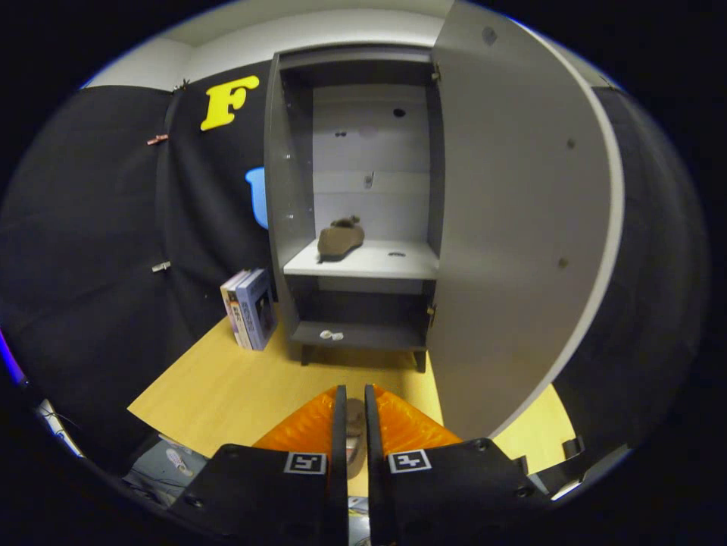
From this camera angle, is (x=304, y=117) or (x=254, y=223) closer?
(x=304, y=117)

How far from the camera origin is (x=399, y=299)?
79.1cm

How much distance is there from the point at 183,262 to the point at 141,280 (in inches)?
8.94

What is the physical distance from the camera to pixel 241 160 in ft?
2.538

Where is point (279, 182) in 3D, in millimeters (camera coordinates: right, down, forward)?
(-173, -217, 463)

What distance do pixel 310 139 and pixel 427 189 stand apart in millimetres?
389

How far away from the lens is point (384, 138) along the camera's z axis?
0.632 metres

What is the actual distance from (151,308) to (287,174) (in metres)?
0.887

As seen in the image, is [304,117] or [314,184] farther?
[314,184]

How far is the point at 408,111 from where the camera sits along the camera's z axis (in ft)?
1.909

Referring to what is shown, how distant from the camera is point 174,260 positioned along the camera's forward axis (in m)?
0.859

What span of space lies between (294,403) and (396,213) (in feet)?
2.177

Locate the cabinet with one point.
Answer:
(288, 190)

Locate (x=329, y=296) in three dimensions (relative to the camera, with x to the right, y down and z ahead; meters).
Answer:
(-0.112, 0.089, 0.798)

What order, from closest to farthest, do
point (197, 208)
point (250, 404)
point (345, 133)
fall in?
point (250, 404) < point (345, 133) < point (197, 208)

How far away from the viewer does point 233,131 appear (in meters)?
0.716

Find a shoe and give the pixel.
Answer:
(356,436)

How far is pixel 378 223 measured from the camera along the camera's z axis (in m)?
0.753

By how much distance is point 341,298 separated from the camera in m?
0.793
